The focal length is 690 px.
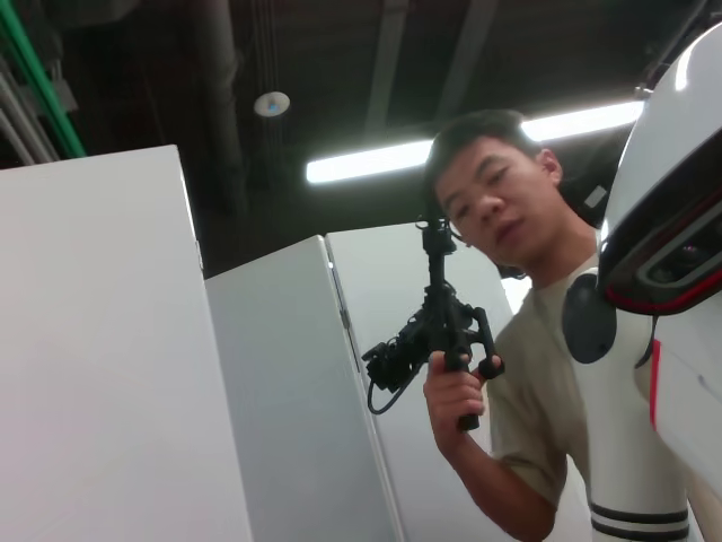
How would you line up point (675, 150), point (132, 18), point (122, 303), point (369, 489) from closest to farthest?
point (675, 150) → point (122, 303) → point (369, 489) → point (132, 18)

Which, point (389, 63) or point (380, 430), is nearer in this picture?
point (380, 430)

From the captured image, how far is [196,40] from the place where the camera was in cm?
275.3

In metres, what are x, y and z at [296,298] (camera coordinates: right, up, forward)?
(-0.122, -0.052, 1.457)

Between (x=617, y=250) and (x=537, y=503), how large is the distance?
696 mm

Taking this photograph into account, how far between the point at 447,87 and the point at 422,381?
2.830 metres

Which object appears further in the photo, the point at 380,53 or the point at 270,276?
the point at 380,53

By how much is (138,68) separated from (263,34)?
0.606 m

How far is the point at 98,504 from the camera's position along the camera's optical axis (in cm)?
77.1

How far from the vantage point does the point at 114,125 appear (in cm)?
362.7

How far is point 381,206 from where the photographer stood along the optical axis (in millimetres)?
4844

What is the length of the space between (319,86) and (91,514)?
320.1cm

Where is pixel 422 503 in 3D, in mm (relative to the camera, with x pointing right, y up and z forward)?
(130, -429, 1296)

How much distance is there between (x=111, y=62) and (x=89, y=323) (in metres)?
2.658

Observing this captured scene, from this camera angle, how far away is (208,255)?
4636 mm

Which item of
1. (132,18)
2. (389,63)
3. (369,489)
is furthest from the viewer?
(389,63)

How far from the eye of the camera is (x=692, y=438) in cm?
40.3

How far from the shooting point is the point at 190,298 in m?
0.889

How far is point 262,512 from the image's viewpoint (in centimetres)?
136.4

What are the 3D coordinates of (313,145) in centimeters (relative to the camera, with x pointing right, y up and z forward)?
(-25.0, 80.3, 425.8)

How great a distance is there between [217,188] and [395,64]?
1471 millimetres

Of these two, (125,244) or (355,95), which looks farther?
(355,95)

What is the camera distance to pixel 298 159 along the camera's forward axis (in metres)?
4.377
